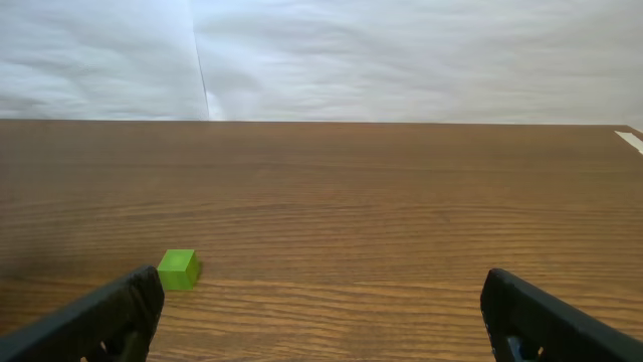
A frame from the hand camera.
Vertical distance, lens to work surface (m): 0.25
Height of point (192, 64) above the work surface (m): 0.11
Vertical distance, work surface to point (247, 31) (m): 0.16
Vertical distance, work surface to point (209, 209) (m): 0.00
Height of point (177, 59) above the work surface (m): 0.12
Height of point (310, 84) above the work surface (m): 0.07
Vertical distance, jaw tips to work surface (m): 0.17
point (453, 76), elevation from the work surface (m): 0.09
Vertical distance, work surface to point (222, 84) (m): 0.07
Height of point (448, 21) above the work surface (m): 0.18
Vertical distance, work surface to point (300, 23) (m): 0.17
